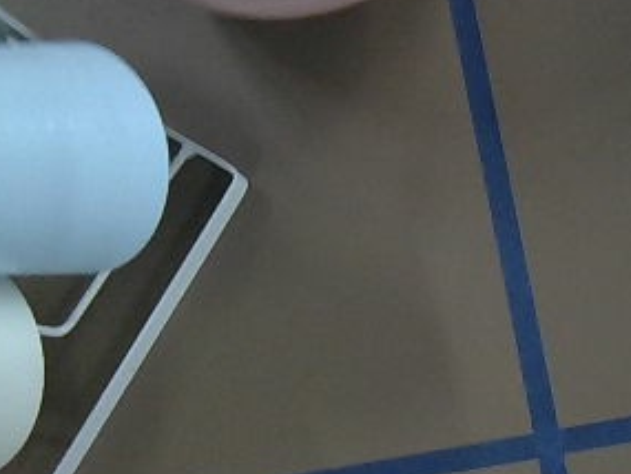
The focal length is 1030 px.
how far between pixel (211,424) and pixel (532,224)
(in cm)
14cm.
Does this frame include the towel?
No.
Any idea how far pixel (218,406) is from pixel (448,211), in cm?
12cm.
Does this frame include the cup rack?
Yes.
